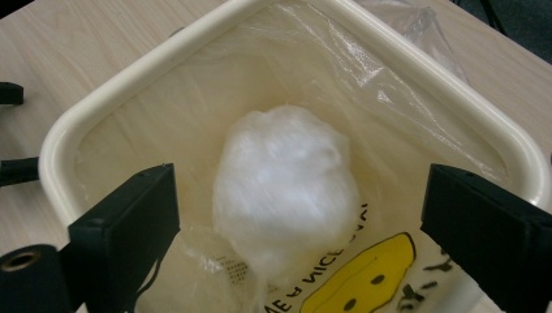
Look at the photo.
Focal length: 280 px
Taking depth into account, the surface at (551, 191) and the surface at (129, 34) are 15.0 inches apart.
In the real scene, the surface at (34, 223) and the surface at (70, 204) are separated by 8.0 inches, point to point.
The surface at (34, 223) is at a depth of 9.9 inches.
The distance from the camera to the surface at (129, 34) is 12.7 inches.
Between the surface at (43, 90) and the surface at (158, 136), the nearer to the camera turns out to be the surface at (158, 136).
